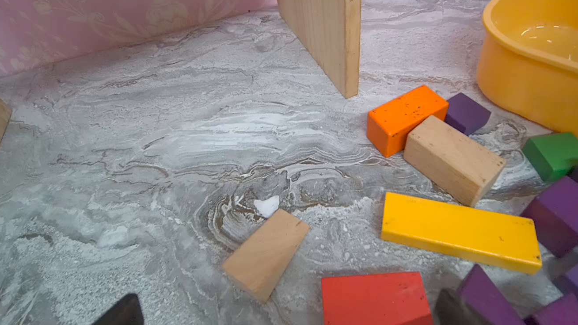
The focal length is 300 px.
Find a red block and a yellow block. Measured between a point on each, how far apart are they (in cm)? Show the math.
Red block: pixel (370, 305), depth ≈ 17.3 cm
Yellow block: pixel (494, 238), depth ≈ 18.6 cm
Offset in the image plane ≈ 8.7 cm
Depth offset = 18.6 − 17.3 = 1.3 cm
Total distance = √(offset in the image plane² + depth offset²) = √(8.7² + 1.3²) = 8.8 cm
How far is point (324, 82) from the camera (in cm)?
32.6
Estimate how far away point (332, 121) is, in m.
0.29
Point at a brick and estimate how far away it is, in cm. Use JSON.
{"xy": [571, 215], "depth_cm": 17.5}
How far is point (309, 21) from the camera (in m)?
0.33
